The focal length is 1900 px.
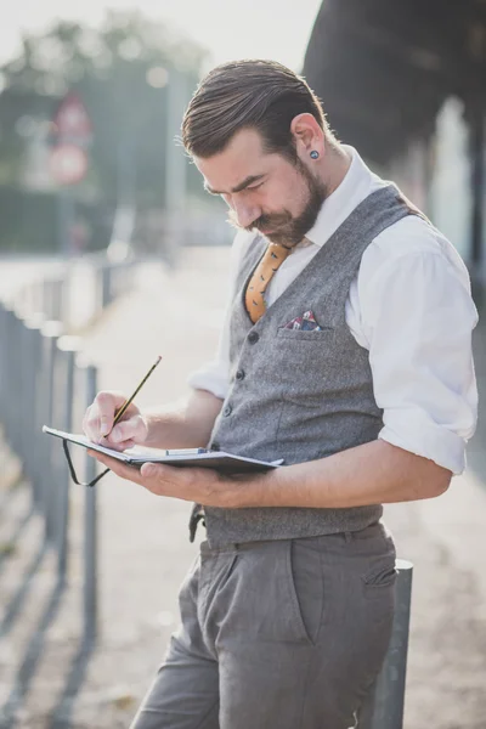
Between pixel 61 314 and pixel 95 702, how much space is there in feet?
64.6

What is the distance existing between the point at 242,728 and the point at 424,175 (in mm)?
37796

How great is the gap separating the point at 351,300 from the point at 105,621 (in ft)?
15.3

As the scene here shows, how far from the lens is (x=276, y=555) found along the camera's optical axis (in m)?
3.64

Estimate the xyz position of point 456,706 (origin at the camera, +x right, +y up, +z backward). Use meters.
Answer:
(0.74, -1.19, -6.61)

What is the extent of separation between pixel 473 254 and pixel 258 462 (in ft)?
97.4

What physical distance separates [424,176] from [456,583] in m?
32.9

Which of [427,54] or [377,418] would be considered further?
[427,54]

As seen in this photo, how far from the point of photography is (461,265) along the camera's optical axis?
11.4ft

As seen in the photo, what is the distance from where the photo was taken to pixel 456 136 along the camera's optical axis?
1368 inches

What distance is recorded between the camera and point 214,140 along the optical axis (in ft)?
11.7

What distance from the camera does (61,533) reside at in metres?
8.90

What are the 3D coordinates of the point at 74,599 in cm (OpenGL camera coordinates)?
(-74, -104, -840)

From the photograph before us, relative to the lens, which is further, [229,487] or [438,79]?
[438,79]

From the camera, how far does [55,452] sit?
943 centimetres

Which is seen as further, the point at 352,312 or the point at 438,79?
the point at 438,79

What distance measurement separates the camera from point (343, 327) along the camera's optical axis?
3.51 m

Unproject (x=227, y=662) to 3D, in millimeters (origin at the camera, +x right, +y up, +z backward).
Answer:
(-29, -578, -3680)

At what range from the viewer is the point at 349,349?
11.6ft

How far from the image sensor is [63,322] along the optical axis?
26441 mm

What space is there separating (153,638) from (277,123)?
173 inches
